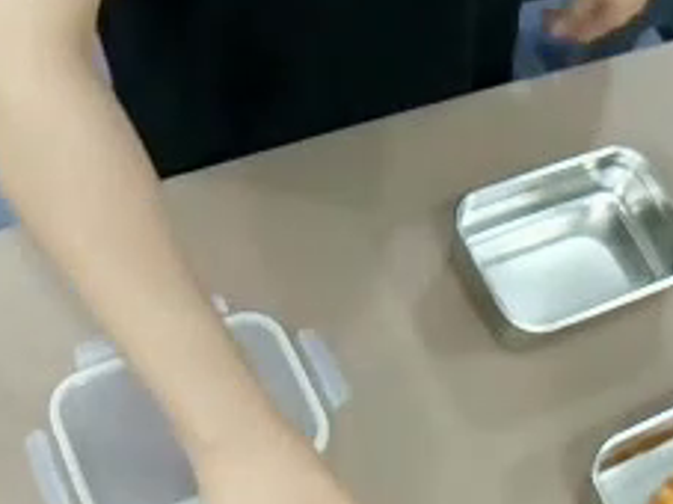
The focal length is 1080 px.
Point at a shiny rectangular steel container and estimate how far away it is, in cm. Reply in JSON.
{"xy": [564, 241], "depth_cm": 88.0}
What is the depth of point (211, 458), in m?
0.646
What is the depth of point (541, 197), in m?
0.862
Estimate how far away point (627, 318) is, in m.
0.849
